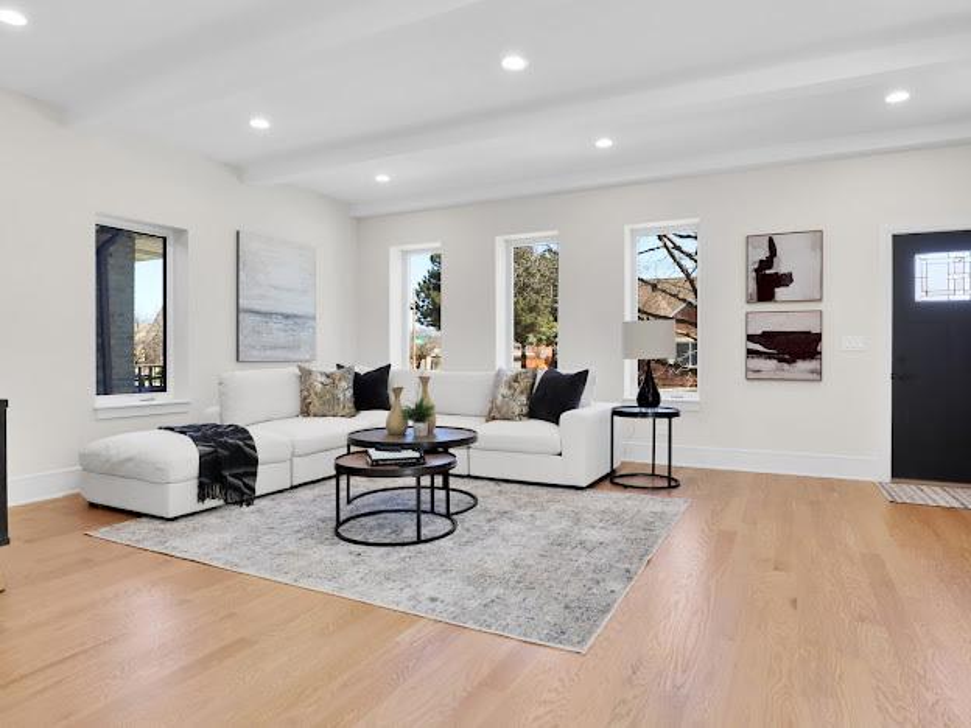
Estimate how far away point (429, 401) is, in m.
3.947
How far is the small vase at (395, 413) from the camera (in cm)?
387.7
